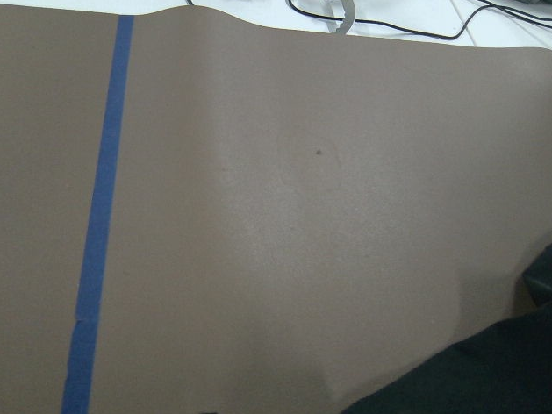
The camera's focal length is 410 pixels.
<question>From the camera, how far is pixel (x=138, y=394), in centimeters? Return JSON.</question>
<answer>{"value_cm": 16.7}</answer>
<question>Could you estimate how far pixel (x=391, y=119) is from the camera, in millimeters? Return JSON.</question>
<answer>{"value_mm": 279}</answer>
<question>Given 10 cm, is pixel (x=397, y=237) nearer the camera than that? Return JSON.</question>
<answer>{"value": false}</answer>
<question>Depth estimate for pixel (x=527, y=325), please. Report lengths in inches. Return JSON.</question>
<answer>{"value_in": 7.7}</answer>
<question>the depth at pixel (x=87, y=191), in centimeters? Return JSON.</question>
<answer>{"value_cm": 21.0}</answer>
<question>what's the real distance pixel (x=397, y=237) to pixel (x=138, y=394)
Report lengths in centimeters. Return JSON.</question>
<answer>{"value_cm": 15.2}</answer>
